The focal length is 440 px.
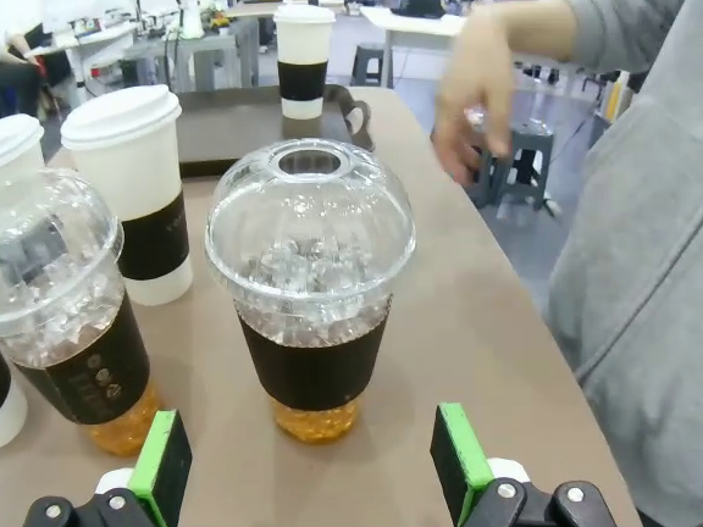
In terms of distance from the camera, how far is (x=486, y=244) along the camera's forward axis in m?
0.431

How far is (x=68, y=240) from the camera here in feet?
0.497

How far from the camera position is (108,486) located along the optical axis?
8.3 cm

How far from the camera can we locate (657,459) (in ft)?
0.853

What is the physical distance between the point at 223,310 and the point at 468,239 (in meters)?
0.247

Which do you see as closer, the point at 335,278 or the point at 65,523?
the point at 65,523

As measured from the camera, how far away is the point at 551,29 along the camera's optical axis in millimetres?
343

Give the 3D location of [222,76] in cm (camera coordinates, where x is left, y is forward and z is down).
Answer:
(81.6, 255.3, -119.3)

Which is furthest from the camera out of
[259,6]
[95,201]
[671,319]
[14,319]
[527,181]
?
[527,181]

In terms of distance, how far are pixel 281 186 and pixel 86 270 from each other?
0.087 meters

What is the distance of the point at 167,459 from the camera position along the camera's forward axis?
0.322 feet

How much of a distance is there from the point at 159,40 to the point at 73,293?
7.633ft

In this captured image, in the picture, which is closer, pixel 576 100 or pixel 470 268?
pixel 470 268

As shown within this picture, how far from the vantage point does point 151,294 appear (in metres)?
0.339

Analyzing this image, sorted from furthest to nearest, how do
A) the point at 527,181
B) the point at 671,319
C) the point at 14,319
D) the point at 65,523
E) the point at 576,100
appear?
the point at 576,100 → the point at 527,181 → the point at 671,319 → the point at 14,319 → the point at 65,523

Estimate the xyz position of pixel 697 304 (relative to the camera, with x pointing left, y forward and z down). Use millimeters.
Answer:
(-229, 227, 25)

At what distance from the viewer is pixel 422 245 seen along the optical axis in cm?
42.4

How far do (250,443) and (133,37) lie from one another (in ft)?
8.855

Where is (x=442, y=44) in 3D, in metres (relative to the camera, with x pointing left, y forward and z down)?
(-0.370, 1.641, -0.905)

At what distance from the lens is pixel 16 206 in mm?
146

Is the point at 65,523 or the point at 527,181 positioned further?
the point at 527,181

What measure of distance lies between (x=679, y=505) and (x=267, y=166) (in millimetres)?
393

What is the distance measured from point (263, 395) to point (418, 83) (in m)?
4.032
